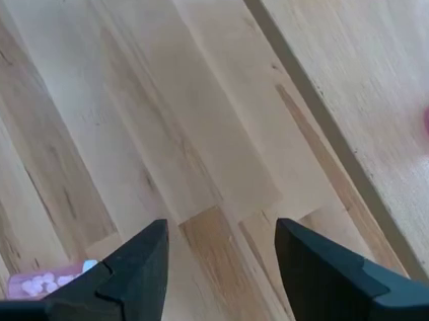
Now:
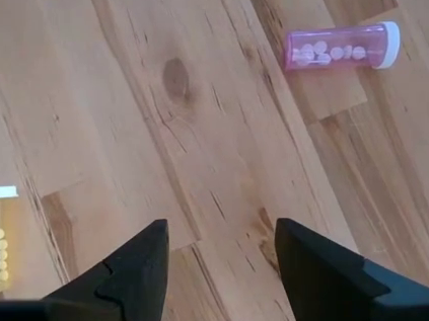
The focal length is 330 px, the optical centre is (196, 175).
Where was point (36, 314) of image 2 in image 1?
on the gripper
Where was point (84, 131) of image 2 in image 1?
out of view
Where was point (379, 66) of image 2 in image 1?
hidden
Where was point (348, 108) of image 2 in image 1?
out of view
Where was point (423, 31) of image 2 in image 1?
hidden
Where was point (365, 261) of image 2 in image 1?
on the gripper
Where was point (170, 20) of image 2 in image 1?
out of view
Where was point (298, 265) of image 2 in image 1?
on the gripper
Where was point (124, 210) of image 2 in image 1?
out of view
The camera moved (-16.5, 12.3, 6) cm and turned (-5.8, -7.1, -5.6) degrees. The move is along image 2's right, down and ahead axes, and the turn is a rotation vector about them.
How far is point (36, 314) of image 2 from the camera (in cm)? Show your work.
Same point in image 1: it moves with the camera, so can't triangulate
Depth ~ 3.5 cm
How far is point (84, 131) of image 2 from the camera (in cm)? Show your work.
Same point in image 1: out of view, so can't triangulate
Depth ~ 21.3 cm
